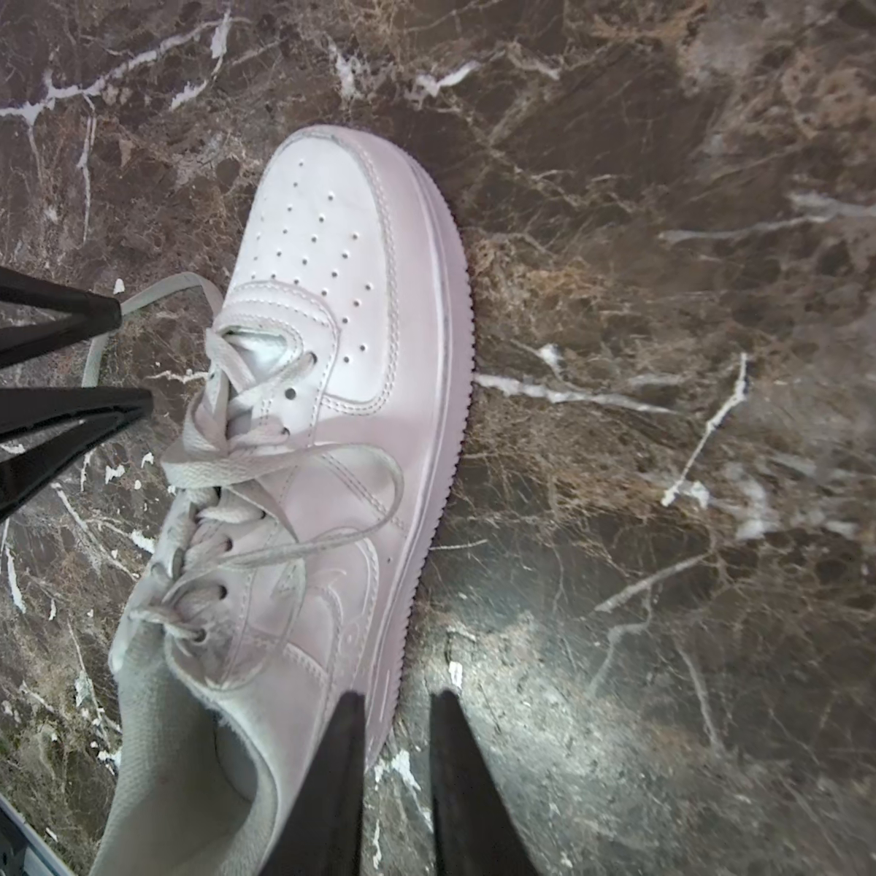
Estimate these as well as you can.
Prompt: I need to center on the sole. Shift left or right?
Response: right

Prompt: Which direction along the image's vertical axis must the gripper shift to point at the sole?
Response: up

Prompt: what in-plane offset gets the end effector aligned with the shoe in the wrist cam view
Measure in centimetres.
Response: left by 2.8 cm / up by 0.5 cm

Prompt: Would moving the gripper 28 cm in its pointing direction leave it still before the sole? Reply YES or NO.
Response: NO

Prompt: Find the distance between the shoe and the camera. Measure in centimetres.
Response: 16.7 cm

